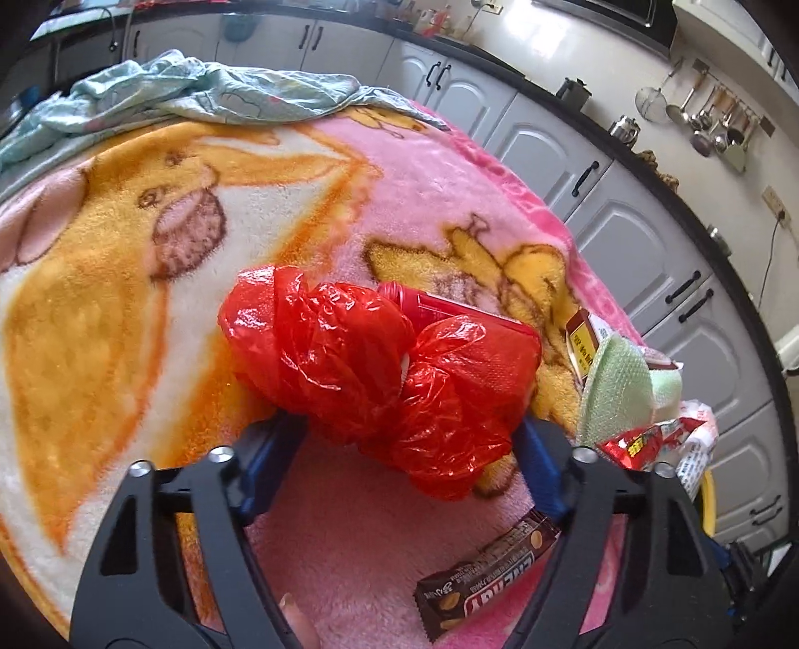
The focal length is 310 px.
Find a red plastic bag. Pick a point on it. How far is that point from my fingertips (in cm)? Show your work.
Where the fingertips would meet: at (399, 397), depth ≈ 13.1 cm
Red plastic bag: at (325, 350), depth ≈ 7.9 cm
Ahead = object depth - fingertip depth = 7.9 - 13.1 = -5.2 cm
Right of the fingertips ≈ -1.9 cm
Down from the fingertips ≈ -2.6 cm
Straight-line distance = √(ahead² + right² + down²) = √((-5.2)² + (-1.9)² + (-2.6)²) = 6.1 cm
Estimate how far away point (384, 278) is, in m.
0.176
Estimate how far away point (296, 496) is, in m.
0.094
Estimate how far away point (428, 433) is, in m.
0.083
